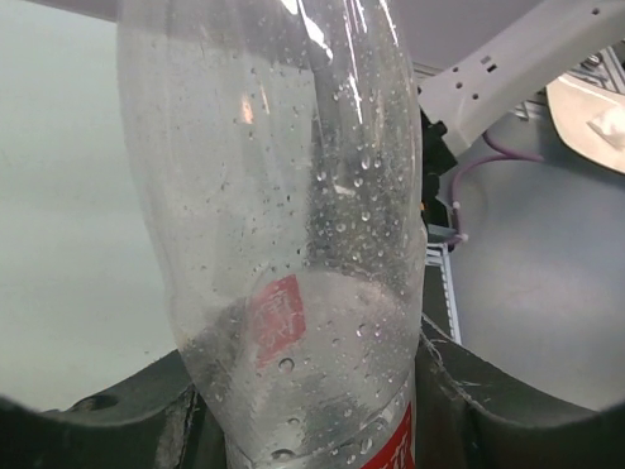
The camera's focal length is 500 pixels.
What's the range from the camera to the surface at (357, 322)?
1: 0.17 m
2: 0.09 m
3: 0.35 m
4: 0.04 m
2
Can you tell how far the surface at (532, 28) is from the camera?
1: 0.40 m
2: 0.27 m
1
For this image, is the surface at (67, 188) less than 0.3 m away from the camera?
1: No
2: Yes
1
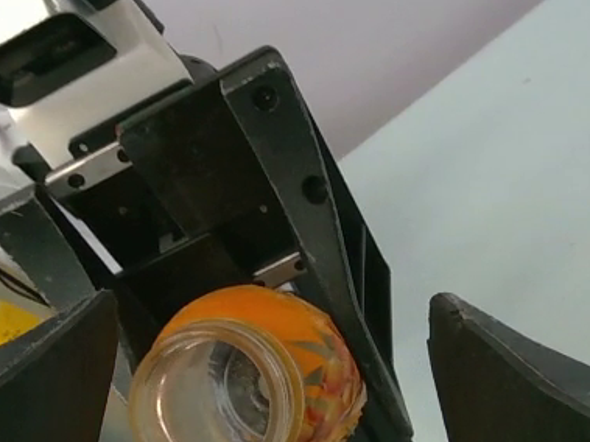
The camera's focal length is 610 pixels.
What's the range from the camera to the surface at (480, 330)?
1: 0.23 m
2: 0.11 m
2
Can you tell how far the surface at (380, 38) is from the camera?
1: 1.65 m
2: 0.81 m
2
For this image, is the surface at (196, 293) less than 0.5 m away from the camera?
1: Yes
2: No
1
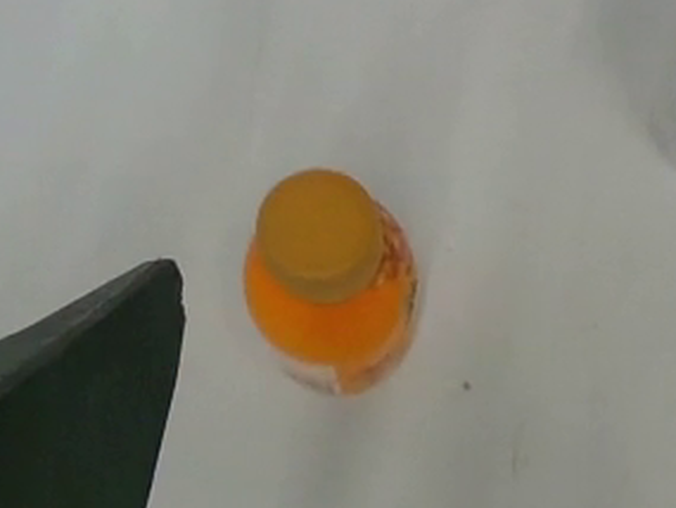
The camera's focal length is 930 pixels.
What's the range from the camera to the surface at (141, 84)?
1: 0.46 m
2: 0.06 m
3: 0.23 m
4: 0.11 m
1
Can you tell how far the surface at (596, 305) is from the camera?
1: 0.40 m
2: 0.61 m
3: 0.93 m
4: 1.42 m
1
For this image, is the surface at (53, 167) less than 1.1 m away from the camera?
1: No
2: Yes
2
